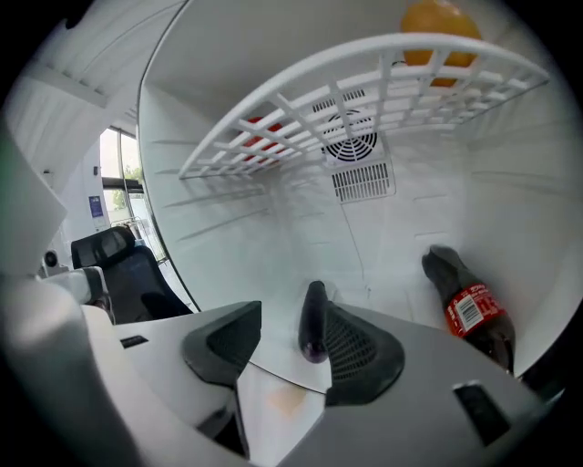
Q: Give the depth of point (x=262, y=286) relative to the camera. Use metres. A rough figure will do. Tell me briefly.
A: Somewhere near 0.23 m.
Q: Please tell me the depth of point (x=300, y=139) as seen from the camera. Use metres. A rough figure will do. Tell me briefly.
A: Roughly 0.14 m from the viewpoint.
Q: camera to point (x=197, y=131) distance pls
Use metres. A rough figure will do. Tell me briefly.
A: 0.14 m from the camera.
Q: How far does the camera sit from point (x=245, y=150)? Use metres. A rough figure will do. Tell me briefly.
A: Its depth is about 0.13 m.
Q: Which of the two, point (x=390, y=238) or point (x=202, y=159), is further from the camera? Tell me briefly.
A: My answer is point (x=390, y=238).
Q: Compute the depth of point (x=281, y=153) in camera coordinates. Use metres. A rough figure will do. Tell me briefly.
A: Estimated at 0.18 m.
